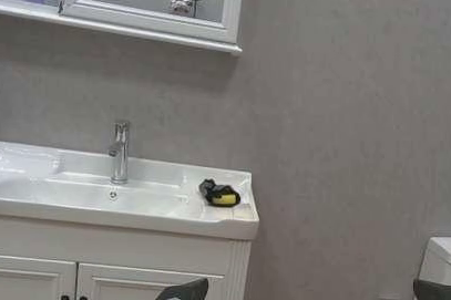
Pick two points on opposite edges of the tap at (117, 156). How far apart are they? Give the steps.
True span ≈ 19.3 cm
Edges: (117, 184), (119, 121)
Span in pixels = √((119 - 117)² + (184 - 121)²) = 63 px
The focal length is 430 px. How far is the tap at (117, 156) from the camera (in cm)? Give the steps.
Distance = focal length · true span / span in pixels = 430 · 19.3 / 63 = 131.7 cm
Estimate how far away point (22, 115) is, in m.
1.311
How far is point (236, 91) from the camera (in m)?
1.385
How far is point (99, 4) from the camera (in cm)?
117.4
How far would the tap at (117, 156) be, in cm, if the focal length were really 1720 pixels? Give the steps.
Distance = focal length · true span / span in pixels = 1720 · 19.3 / 63 = 526.9 cm
